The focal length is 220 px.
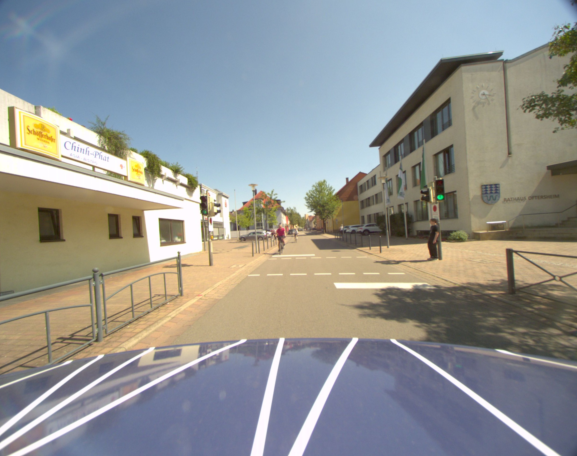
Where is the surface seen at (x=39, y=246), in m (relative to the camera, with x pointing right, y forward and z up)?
(-7.22, 6.05, -0.53)

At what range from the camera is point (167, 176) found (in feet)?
40.4

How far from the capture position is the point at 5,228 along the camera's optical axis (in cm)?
529

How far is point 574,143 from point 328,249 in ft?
53.4

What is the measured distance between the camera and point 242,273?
8095mm

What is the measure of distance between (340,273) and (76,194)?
7.95 meters

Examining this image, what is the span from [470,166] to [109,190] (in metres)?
18.8

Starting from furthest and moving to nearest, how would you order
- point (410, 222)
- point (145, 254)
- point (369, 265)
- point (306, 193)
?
1. point (306, 193)
2. point (410, 222)
3. point (145, 254)
4. point (369, 265)

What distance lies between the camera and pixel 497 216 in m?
14.1

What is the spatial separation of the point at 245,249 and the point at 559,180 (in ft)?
70.7

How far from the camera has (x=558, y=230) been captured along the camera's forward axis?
12.5m

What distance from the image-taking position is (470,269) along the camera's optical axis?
24.3ft

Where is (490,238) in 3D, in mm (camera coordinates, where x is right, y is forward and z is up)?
(12359, 13643, -656)

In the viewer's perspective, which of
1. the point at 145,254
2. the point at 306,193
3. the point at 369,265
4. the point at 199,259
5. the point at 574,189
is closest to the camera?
the point at 369,265

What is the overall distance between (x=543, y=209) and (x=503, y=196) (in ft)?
8.18

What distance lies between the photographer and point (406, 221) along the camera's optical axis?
59.7 feet

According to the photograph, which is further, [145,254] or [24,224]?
[145,254]

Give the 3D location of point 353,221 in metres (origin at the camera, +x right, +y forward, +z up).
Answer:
(14.63, 49.29, 1.38)

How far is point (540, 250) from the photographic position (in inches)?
382

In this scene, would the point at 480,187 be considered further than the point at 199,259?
Yes

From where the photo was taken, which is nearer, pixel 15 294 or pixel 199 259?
pixel 15 294

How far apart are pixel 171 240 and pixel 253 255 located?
5.03m

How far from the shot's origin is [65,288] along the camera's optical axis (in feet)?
21.6
